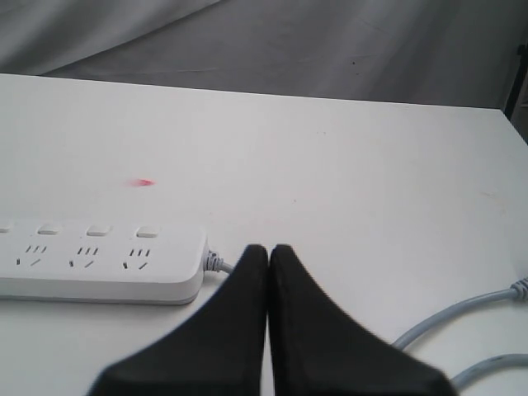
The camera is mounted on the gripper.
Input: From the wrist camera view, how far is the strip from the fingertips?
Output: ~239 mm
